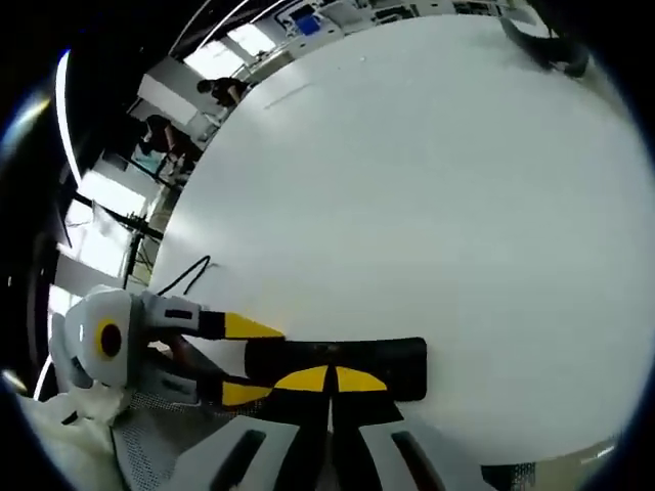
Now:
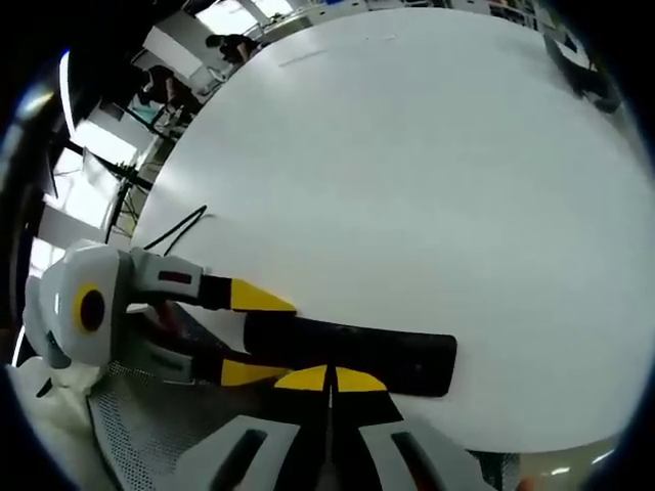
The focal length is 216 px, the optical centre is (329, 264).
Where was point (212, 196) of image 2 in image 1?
[215, 243]
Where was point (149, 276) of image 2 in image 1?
[158, 314]
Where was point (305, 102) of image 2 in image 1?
[288, 142]
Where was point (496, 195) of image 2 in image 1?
[472, 195]
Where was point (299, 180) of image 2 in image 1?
[287, 218]
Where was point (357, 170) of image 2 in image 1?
[336, 200]
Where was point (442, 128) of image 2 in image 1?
[411, 141]
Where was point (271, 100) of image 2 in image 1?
[260, 144]
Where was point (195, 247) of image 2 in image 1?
[203, 294]
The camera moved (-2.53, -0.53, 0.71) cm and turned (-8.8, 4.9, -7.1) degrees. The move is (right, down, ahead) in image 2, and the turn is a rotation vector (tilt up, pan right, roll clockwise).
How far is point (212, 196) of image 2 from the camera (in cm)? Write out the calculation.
Match in image 1: (215, 243)
Lens distortion: too large to triangulate
Depth ≈ 27.5 cm
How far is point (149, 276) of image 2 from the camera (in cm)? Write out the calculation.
Match in image 1: (158, 314)
Lens distortion: too large to triangulate
Depth ≈ 11.5 cm
